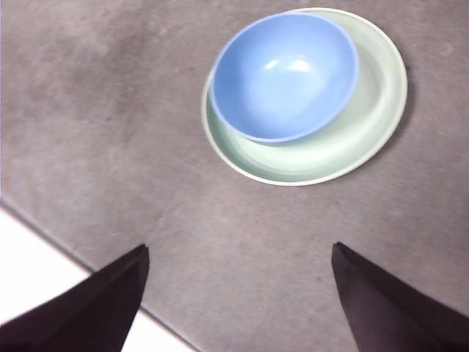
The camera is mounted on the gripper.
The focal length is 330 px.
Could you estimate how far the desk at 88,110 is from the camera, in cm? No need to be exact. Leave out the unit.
43
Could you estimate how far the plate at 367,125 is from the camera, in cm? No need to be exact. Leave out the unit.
33
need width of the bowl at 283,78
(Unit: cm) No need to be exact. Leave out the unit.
14
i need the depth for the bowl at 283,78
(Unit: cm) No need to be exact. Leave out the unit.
38
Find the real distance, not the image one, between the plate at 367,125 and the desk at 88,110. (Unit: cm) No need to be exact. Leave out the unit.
34
